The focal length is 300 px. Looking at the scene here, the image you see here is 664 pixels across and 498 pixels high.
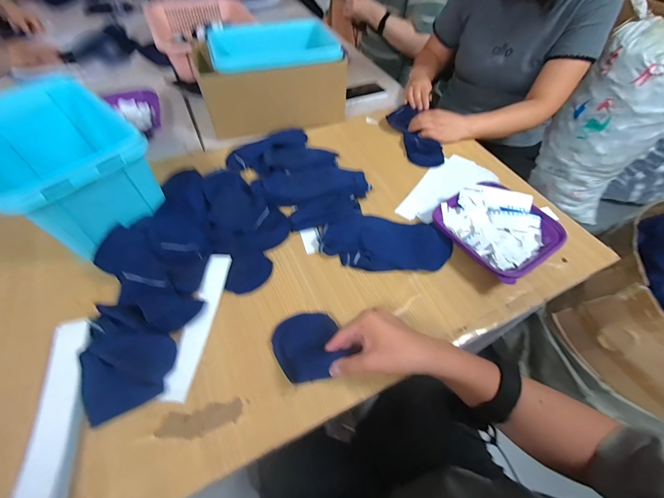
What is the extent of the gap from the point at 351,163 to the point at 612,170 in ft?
5.09

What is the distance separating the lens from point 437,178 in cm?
65.4

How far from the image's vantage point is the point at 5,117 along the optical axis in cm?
48.7

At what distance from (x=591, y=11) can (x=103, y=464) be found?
1182mm

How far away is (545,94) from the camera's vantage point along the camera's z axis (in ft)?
2.40

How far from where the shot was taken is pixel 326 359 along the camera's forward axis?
401mm

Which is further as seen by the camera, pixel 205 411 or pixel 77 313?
pixel 77 313

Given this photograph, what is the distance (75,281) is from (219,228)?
0.23 m

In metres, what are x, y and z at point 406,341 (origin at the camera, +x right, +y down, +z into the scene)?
(0.088, 0.110, 0.357)

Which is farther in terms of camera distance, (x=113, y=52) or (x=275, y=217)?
(x=113, y=52)

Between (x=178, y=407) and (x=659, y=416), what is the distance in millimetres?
1095

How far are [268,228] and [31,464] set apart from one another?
1.304ft

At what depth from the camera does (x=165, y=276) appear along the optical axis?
46.1 cm

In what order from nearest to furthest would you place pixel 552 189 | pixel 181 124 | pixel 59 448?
pixel 59 448 → pixel 181 124 → pixel 552 189

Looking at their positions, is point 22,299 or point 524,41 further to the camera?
point 524,41

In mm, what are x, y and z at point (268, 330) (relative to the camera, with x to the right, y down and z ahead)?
(-93, 120, 444)

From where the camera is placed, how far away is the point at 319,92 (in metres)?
0.73

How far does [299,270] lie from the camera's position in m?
0.51

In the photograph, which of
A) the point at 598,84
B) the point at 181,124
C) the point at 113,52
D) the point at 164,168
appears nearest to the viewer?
the point at 164,168

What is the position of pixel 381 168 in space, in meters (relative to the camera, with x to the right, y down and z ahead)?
(0.110, -0.178, 0.673)

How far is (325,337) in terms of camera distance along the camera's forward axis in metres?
0.42

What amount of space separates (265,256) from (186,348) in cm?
17.9

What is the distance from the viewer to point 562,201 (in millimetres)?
1596
